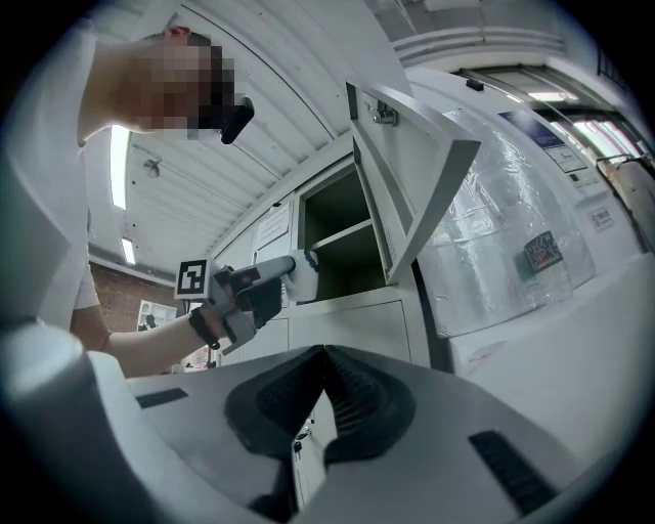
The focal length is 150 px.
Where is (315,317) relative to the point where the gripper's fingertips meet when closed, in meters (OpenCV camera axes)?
(-0.021, 0.072, 0.244)

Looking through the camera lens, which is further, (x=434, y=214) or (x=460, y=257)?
(x=460, y=257)

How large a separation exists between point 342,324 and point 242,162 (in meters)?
1.790

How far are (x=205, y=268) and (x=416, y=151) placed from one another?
0.293m

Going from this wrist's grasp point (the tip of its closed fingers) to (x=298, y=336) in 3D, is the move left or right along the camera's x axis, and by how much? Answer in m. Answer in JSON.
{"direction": "left", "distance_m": 0.066}

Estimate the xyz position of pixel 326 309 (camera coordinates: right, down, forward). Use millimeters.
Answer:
(-2, 102, 341)

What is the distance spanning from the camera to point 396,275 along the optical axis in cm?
23.7

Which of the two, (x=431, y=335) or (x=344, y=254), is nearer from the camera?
(x=431, y=335)

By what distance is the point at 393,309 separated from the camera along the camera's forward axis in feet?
0.857

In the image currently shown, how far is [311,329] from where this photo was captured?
0.347 meters

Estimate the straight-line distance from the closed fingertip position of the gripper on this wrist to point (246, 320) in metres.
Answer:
0.157

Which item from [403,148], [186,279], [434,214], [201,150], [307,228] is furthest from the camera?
[201,150]

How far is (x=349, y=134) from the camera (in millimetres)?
1137

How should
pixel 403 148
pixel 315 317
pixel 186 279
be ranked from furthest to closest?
pixel 315 317 → pixel 186 279 → pixel 403 148

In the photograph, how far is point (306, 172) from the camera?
1.350 metres

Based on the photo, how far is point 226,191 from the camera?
5.189ft

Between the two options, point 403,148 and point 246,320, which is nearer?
point 403,148

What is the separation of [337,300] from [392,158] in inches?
11.15

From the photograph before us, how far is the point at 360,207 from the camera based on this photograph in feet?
2.027

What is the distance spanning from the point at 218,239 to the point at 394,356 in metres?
2.991

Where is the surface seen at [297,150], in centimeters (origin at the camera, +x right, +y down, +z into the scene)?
(-30.0, -112.1, 130.6)

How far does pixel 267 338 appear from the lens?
42.4cm

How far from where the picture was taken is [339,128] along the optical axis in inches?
45.05

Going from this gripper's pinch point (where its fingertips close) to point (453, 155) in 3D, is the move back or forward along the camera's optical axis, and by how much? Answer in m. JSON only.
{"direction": "back", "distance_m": 0.046}

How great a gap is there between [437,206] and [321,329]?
1.035 feet

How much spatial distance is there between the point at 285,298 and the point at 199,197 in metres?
2.113

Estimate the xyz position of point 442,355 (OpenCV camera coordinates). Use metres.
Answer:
(0.219, 0.174, 0.229)
